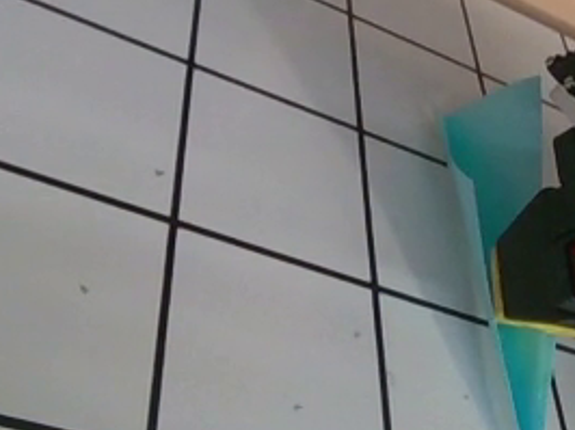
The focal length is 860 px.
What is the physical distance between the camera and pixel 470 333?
41.1cm

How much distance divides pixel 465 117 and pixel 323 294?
0.528 feet

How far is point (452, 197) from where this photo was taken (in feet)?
1.53

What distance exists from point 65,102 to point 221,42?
0.352 ft

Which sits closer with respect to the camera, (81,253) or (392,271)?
(81,253)

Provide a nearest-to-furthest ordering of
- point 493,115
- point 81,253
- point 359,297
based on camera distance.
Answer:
point 81,253, point 359,297, point 493,115

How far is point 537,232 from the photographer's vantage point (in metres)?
0.34

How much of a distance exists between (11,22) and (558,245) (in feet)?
0.82

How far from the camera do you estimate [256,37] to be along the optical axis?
45.9cm

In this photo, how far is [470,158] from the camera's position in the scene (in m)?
0.47

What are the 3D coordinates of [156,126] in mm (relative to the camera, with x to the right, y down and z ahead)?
(-59, -40, 384)

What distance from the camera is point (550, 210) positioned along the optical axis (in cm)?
33.4

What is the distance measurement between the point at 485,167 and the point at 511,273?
109mm

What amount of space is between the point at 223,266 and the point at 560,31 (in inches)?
17.80

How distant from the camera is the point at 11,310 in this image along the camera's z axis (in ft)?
0.98

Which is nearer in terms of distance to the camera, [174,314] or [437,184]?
[174,314]

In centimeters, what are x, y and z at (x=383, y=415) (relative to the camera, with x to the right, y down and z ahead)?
(3.9, 8.1, 35.6)

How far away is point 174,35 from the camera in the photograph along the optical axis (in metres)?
0.43

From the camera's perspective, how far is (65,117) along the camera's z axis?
1.183ft

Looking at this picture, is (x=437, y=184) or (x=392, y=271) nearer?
(x=392, y=271)

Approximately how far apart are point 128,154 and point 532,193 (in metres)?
0.20

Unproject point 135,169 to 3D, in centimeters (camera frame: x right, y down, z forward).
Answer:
(-6.5, -2.0, 36.3)

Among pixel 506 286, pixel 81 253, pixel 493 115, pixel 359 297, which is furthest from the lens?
pixel 493 115
